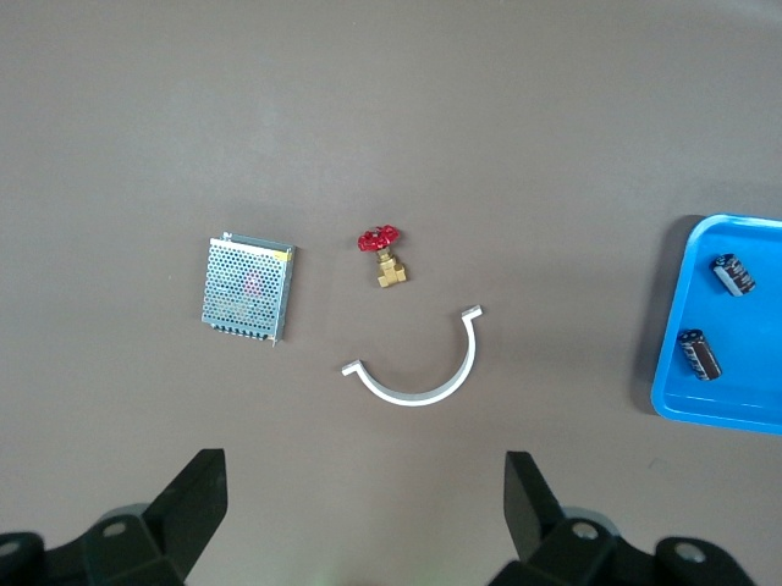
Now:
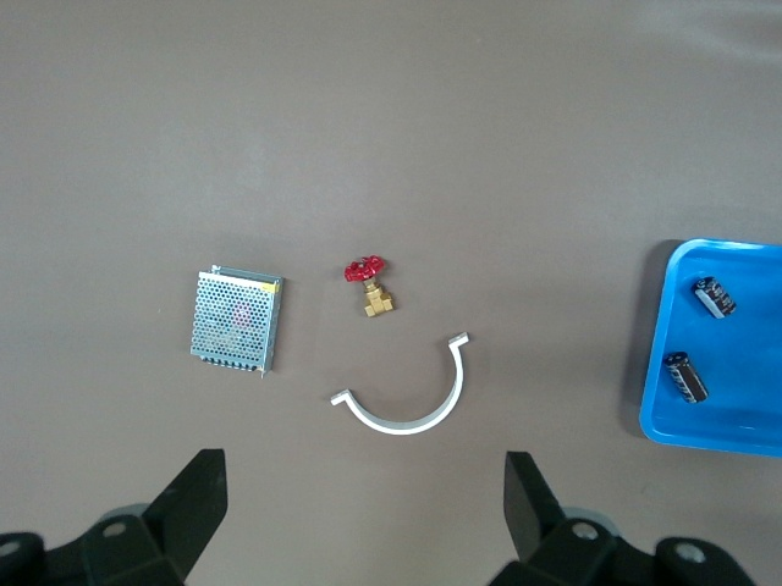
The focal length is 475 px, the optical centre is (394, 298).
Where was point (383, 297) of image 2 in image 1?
[396, 267]
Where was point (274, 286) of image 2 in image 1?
[286, 254]
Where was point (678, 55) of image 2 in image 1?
[711, 20]
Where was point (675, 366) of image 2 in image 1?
[689, 344]
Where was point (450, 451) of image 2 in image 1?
[460, 423]
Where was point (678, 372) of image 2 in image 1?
[692, 350]
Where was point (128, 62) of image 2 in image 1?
[137, 19]
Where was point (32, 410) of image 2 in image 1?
[43, 375]
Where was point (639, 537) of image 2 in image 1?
[645, 511]
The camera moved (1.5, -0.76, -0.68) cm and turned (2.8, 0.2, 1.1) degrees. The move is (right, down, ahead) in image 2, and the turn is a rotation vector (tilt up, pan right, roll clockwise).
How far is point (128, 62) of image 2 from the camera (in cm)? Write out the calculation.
Match in image 1: (137, 19)
Lens distortion: small
Corrected for the turn = (137, 19) rotated by (-2.8, -0.2, -1.1) degrees = (137, 54)
Shift in x = 137 − 128 = 9 px, too small to triangulate
Depth by eye ≈ 60.4 cm
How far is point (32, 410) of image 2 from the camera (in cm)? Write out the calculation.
Match in image 1: (43, 375)
Lens distortion: small
Corrected for the turn = (43, 375) rotated by (-2.8, -0.2, -1.1) degrees = (39, 406)
Shift in x = 39 − 32 = 7 px, too small to triangulate
Depth by eye ≈ 67.3 cm
